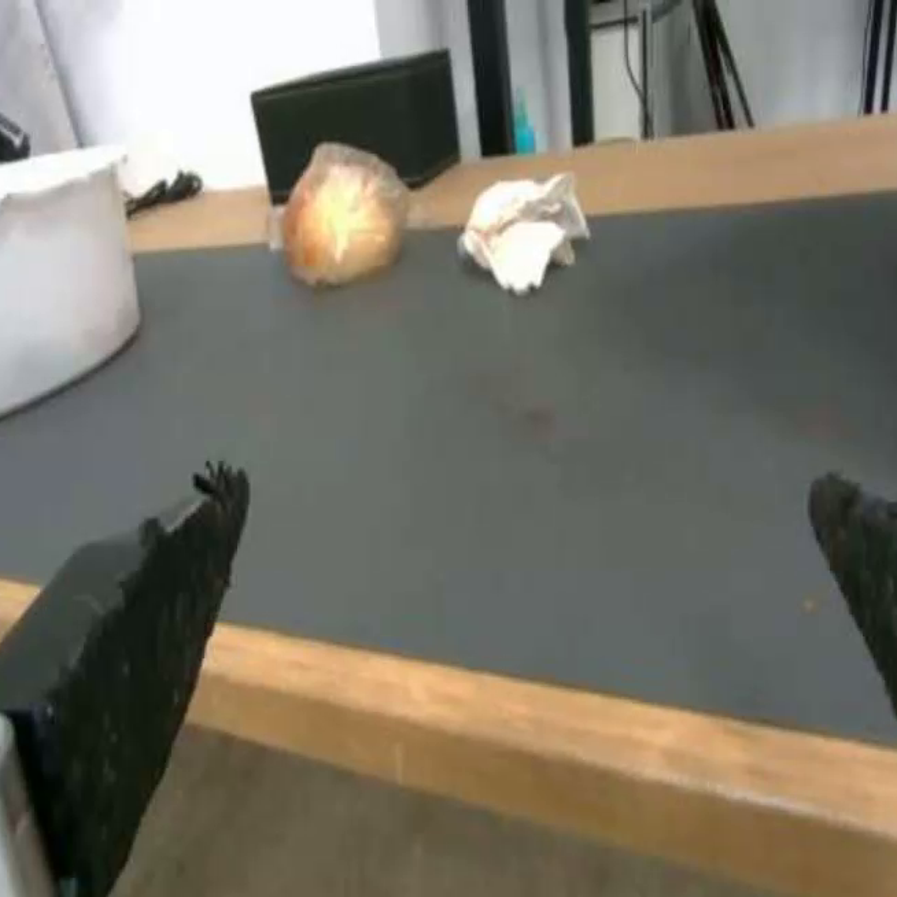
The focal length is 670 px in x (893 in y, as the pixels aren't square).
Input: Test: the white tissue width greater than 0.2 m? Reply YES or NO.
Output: NO
